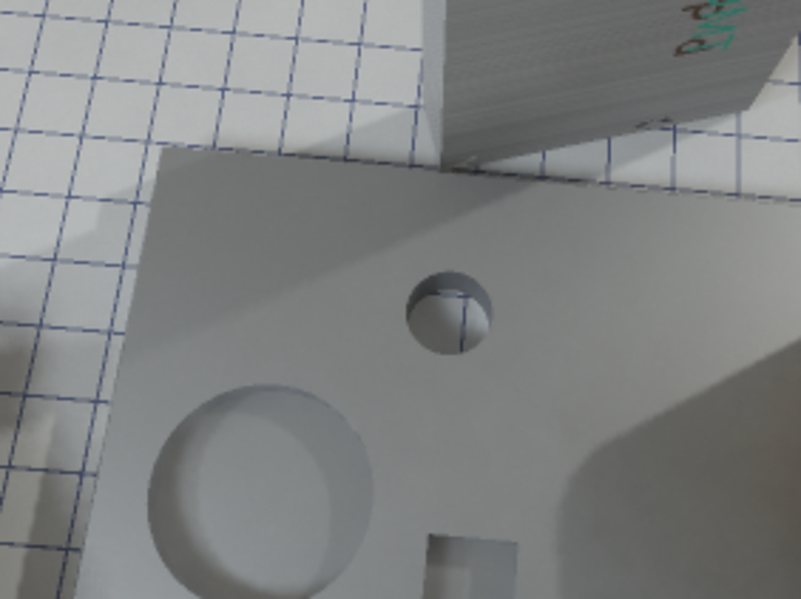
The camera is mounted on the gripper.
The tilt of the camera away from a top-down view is 17 degrees.
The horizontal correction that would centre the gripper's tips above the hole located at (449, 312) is 7.8cm.
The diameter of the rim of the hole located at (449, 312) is 1.9cm.
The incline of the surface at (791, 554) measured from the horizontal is 0 degrees.
